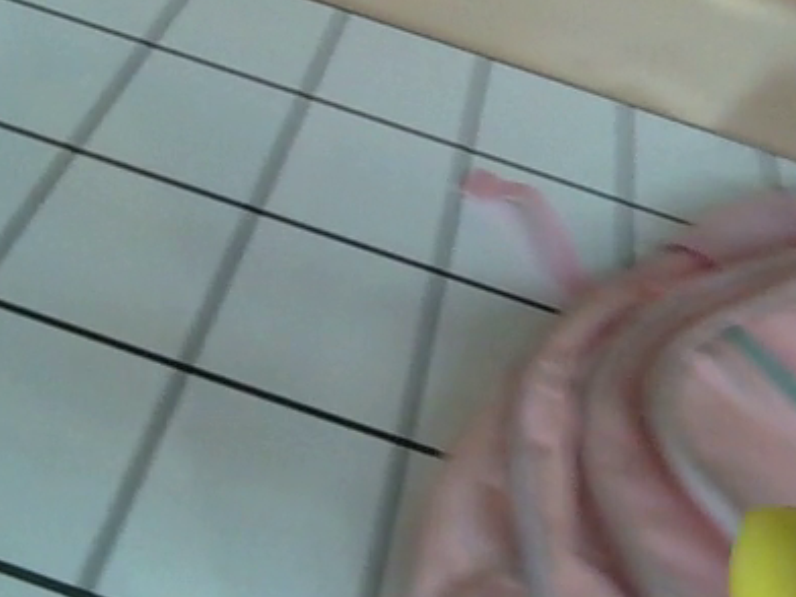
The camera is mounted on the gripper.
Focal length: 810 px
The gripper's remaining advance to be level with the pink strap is 33.5 cm.
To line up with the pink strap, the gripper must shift right.
